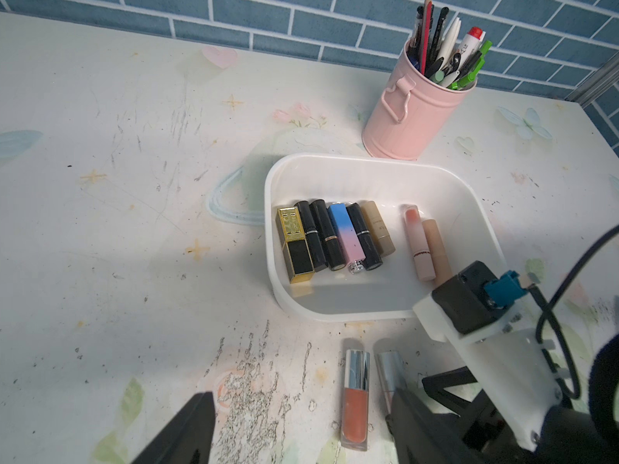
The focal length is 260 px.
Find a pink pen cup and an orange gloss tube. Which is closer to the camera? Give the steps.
Pink pen cup: pixel (414, 107), depth: about 30.7 cm
Orange gloss tube: pixel (358, 358), depth: about 25.8 cm
Comparison: 25.8 < 30.7
Closer: orange gloss tube
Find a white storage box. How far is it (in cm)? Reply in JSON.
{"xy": [381, 294], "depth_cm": 29.7}
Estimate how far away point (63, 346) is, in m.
0.22
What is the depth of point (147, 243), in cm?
26.4
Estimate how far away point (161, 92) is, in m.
0.35
